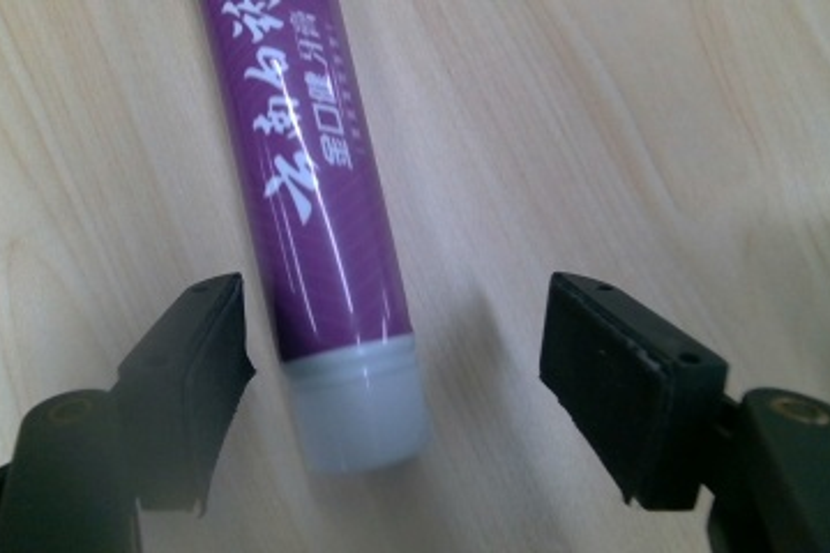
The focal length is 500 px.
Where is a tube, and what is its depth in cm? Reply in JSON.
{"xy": [323, 208], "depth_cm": 9.7}
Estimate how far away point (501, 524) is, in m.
0.125
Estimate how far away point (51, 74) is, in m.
0.129
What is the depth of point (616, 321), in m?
0.077
